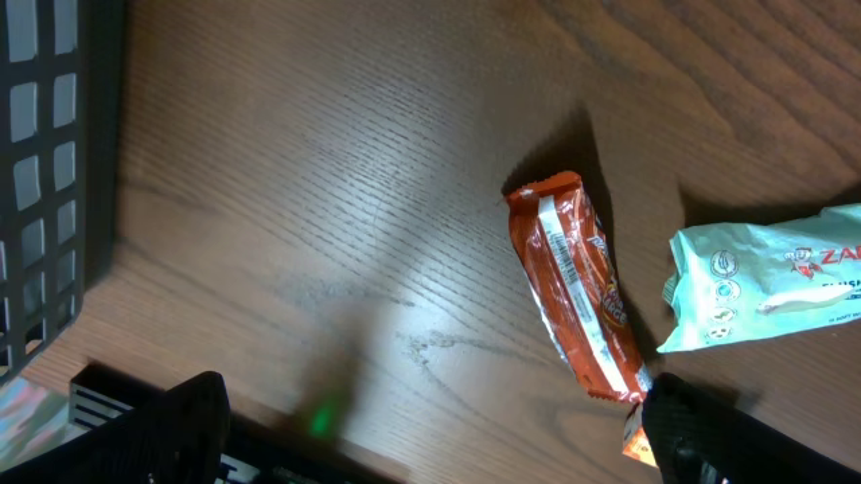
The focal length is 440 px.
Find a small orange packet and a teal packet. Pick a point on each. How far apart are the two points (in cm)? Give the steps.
Small orange packet: at (554, 226), depth ≈ 23.2 cm
Teal packet: at (763, 284), depth ≈ 21.5 cm
Offset across the image ≈ 10.4 cm
Depth offset = 23.2 - 21.5 = 1.7 cm
Total distance = sqrt(offset across the image^2 + depth offset^2) = sqrt(10.4^2 + 1.7^2) = 10.5 cm
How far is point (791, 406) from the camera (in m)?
0.298
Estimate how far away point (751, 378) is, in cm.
29.2
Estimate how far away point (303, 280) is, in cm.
30.7
